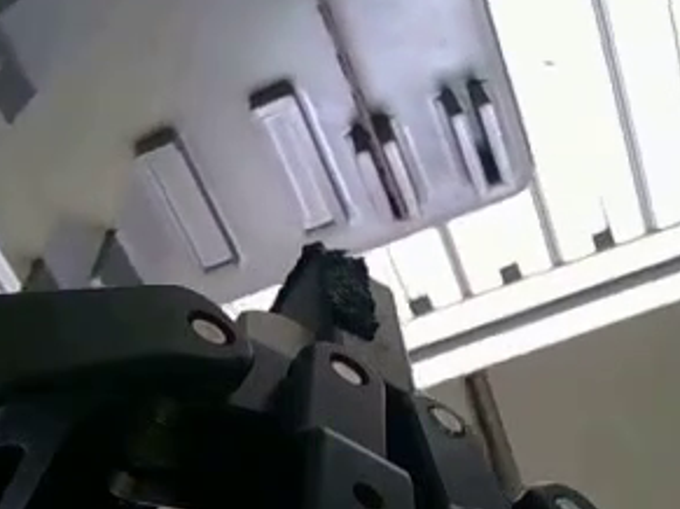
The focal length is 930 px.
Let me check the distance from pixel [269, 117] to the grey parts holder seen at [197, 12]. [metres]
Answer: about 0.04 metres
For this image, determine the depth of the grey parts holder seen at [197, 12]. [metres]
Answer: about 0.33 metres
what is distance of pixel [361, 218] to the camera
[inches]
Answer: about 14 inches
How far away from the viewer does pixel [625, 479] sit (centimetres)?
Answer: about 147 centimetres
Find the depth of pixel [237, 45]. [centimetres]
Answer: about 33 centimetres
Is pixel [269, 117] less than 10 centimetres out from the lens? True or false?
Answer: false
